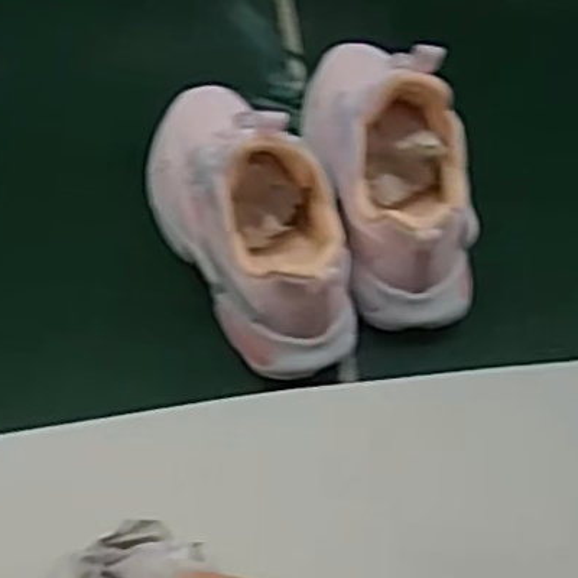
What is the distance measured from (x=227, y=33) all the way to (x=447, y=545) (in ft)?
1.52

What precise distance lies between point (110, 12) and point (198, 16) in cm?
6.8

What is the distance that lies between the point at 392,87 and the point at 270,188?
0.09 meters

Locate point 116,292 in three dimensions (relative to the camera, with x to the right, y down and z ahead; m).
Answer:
(-0.127, 0.003, 0.676)

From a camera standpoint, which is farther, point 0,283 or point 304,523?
point 0,283

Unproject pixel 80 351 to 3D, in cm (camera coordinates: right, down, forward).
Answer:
(-15.3, 4.6, 67.0)

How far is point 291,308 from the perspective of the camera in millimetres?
504

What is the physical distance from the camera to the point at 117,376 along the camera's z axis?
2.208 ft

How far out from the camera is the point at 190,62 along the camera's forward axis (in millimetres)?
701

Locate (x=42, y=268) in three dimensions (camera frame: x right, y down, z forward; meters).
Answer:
(-0.178, -0.015, 0.666)

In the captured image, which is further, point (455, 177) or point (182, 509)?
point (455, 177)

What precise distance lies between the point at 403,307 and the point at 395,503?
0.17m

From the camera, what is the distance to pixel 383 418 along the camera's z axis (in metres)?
0.42

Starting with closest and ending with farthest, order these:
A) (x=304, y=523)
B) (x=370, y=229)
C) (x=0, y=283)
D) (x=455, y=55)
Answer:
1. (x=304, y=523)
2. (x=370, y=229)
3. (x=0, y=283)
4. (x=455, y=55)

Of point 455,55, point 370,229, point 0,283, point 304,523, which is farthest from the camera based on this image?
point 455,55

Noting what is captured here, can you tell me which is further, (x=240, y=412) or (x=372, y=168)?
(x=372, y=168)

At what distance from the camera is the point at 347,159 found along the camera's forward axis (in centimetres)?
55.5

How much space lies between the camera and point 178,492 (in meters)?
0.42

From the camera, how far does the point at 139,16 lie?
71.9cm

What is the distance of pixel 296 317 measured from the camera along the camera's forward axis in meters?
0.51

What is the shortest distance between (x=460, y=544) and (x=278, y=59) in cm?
43.3

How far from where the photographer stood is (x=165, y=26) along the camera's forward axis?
717 mm

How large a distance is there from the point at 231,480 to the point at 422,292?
185 millimetres
